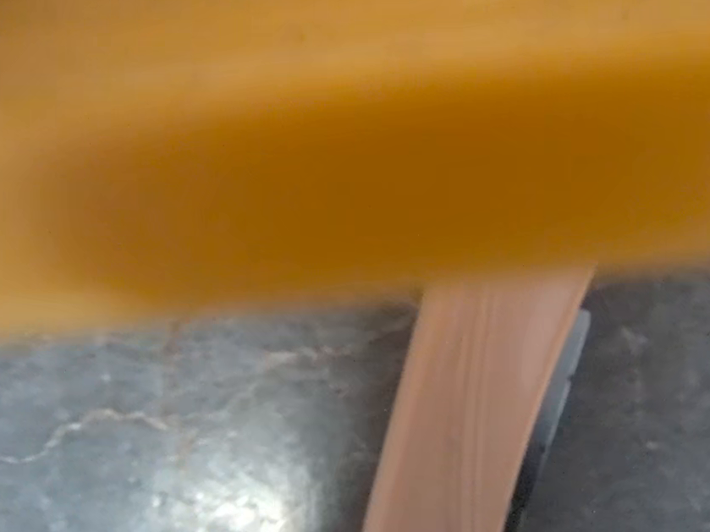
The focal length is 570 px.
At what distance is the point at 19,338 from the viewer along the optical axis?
0.09m

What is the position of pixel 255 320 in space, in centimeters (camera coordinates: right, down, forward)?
(-1.4, 0.8, 8.7)

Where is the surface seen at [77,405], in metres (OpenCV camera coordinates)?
(-0.041, 0.020, 0.094)

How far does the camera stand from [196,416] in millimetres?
91

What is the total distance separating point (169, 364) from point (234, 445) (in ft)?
0.05

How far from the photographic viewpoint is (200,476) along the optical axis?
0.302ft

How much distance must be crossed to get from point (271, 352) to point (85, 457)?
3.4cm

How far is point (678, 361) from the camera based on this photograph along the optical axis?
77 millimetres

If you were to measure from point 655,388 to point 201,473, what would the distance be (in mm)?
71

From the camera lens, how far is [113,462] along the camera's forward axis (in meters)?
0.10

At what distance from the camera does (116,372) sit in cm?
9.2

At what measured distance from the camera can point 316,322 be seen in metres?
0.09

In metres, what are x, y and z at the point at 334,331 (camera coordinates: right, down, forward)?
(-0.002, 0.009, 0.085)

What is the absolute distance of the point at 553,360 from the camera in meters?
0.07

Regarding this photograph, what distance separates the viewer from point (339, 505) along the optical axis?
89 millimetres
